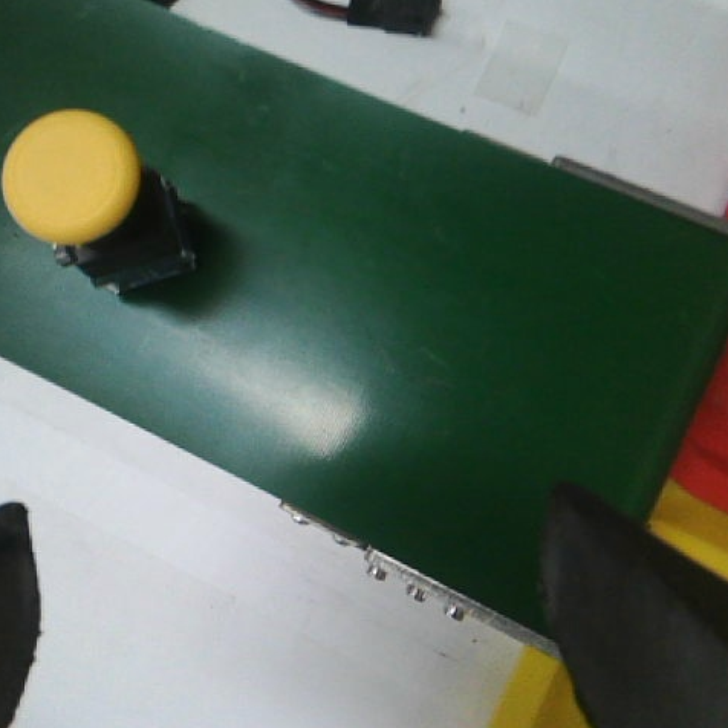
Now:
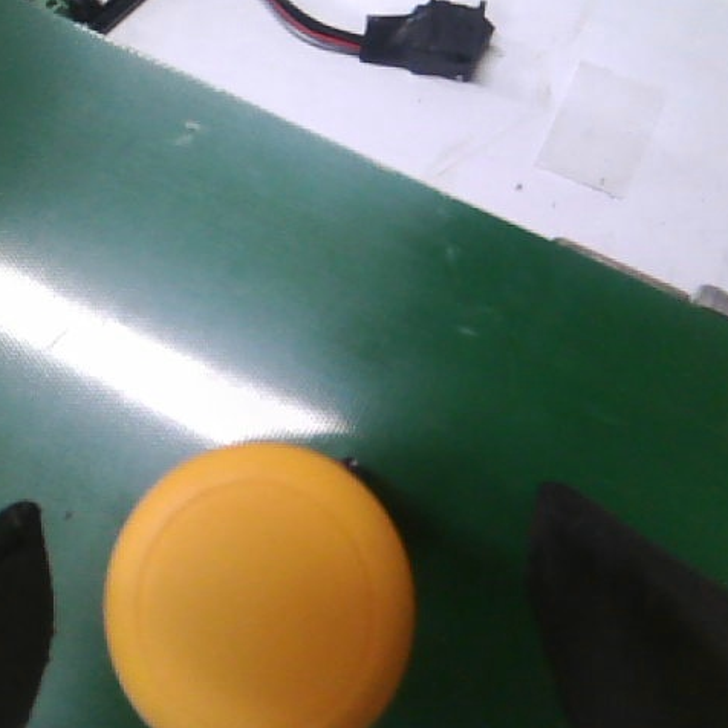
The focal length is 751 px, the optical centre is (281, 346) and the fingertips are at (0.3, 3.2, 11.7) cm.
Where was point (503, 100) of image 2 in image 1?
[451, 48]
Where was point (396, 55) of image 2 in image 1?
[373, 19]
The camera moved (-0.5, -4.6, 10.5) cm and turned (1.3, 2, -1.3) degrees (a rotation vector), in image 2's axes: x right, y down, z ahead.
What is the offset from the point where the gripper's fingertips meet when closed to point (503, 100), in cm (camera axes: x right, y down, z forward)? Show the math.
Match in image 1: (451, 48)
Lens distortion: small
With the camera's turn undone = (451, 48) rotated by (-1.3, -2, 1.3) degrees = (429, 73)
Shift in x = 429 - 503 = -74 px
Pixels from centre = 429 - 281 = 148 px
Depth = (focal length · move right - pixels from centre · move ahead) / shift = (751 · (-0.5) - 148 · 10.5) / (-74) = (-375.5 - 1554) / (-74) = -1929.5 / (-74) = 26.1 cm
Right of the camera = (x - centre x) · depth / focal length = (503 - 281) · 26.1 / 751 = 7.7 cm
Down from the camera = (y - centre y) · depth / focal length = (100 - 346) · 26.1 / 751 = -8.5 cm
From the fingertips = (right, down, depth) - fingertips = (7.7, -8.5, 26.1) - (0.3, 3.2, 11.7) = (7.4, -11.7, 14.4) cm
If I closed now, would that point be between the fingertips? no
